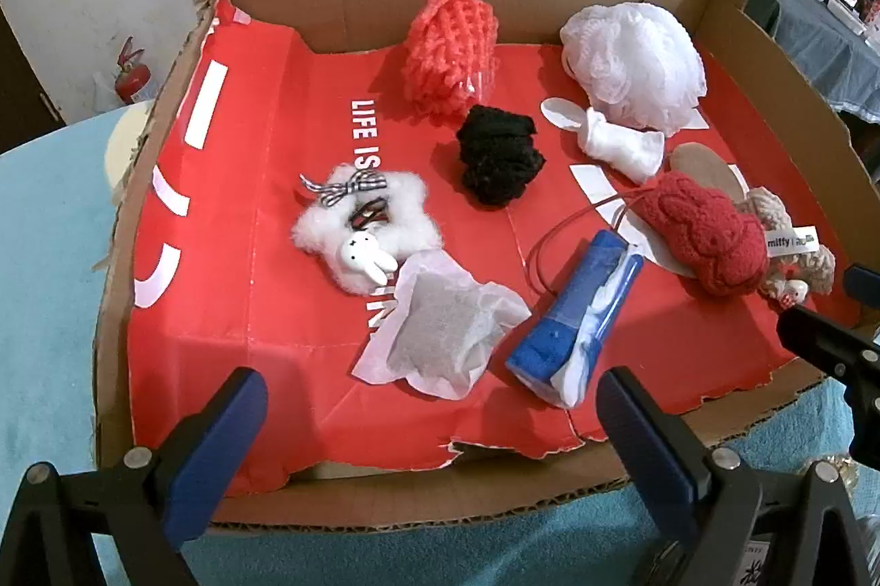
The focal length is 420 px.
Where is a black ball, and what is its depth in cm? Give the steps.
Position in the image: (497, 163)
Edges: (496, 108), (506, 205)
Size in pixels = sqrt((506 - 496)^2 + (205 - 108)^2) = 98 px
Actual size ≈ 4.4 cm
Depth = focal length * actual size / size in pixels = 420 * 4.4 / 98 = 18.9 cm
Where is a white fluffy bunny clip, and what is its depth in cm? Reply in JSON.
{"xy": [368, 230], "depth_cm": 16.7}
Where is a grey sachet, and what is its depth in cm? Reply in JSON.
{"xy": [444, 332], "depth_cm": 14.5}
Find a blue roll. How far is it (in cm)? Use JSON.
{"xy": [572, 325], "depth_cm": 14.3}
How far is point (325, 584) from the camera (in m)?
0.113
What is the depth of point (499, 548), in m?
0.123
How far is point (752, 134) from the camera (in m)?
0.221
